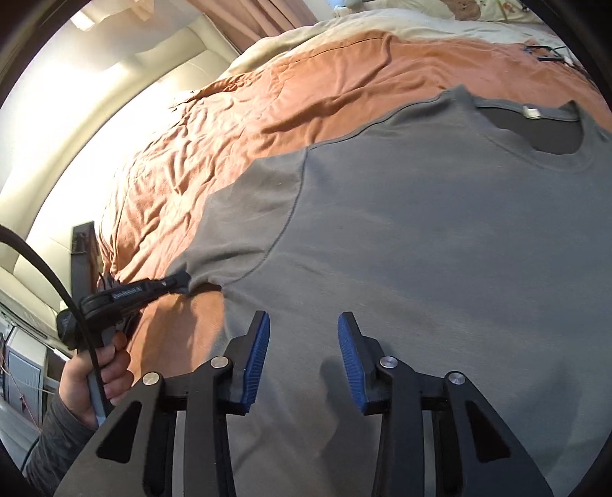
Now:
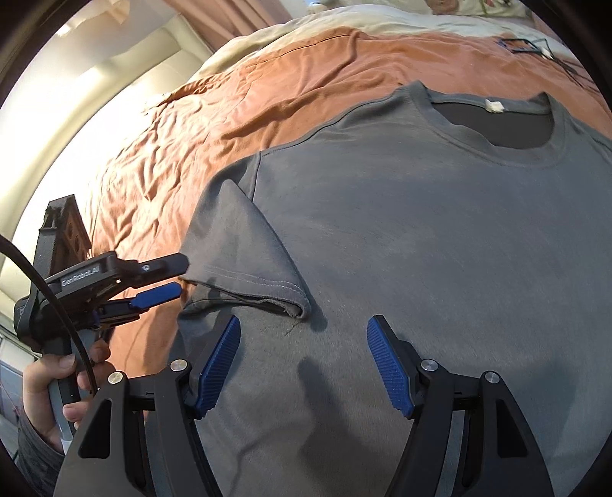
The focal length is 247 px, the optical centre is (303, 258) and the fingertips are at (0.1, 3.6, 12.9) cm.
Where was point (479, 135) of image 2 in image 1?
[522, 140]
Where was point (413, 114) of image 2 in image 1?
[460, 116]
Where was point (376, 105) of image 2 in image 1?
[425, 105]
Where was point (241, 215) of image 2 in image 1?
[288, 205]
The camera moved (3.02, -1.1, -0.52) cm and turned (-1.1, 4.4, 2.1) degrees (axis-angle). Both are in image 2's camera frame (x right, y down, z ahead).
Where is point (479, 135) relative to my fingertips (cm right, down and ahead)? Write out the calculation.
In image 1: (522, 140)
Lens distortion: too large to triangulate
Depth by eye ~ 14.7 cm
Right of the camera ~ 14.7 cm
Down from the camera ~ -10.3 cm
Offset = (right, down, depth) - fingertips = (14.7, -10.3, 14.7) - (0.1, 3.6, 12.9) = (14.6, -13.9, 1.8) cm
Is that point where the fingertips would close? no
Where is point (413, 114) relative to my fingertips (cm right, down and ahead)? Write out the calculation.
In image 1: (460, 116)
Lens distortion: too large to triangulate
Depth by eye ~ 18.9 cm
Right of the camera ~ 10.5 cm
Down from the camera ~ -13.9 cm
Offset = (right, down, depth) - fingertips = (10.5, -13.9, 18.9) - (0.1, 3.6, 12.9) = (10.4, -17.5, 6.0) cm
Is that point where the fingertips would close? no
